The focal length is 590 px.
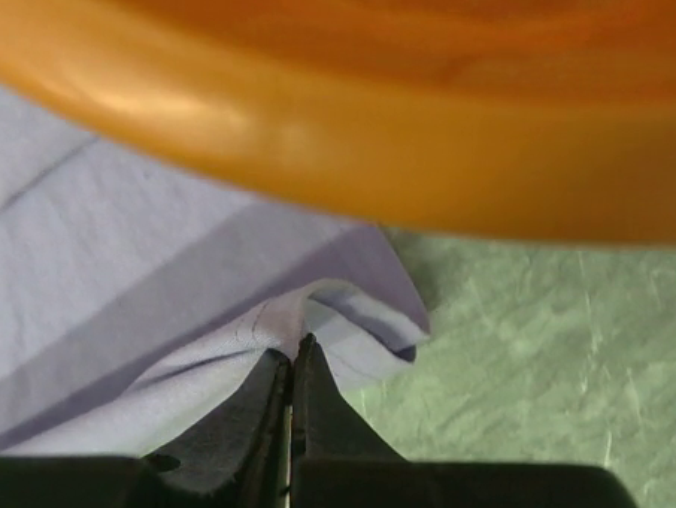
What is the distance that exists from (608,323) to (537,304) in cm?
2.6

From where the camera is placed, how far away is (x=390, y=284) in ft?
0.711

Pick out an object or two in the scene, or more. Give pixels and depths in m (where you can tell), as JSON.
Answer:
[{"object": "lavender t-shirt", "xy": [8, 242], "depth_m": 0.239}, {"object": "table", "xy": [573, 333], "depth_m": 0.215}, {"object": "blurred tub", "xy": [276, 138]}]

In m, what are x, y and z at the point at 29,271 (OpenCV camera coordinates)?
(-0.131, 0.007, 0.243)

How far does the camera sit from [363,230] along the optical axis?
0.697 ft

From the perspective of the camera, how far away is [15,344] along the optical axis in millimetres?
258

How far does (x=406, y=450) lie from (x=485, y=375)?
0.049 m

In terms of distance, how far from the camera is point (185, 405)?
0.243 meters

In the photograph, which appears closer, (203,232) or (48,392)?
(203,232)

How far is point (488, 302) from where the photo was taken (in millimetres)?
216

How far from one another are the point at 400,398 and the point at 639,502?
106mm

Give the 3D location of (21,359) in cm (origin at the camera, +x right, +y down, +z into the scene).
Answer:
(-14.5, 4.8, 26.0)

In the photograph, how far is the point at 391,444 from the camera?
9.59 inches

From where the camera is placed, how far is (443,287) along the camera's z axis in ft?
0.710

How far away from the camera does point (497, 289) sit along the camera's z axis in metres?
0.214

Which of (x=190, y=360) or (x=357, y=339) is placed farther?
(x=190, y=360)

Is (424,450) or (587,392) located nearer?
(587,392)

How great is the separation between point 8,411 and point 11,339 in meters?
0.042
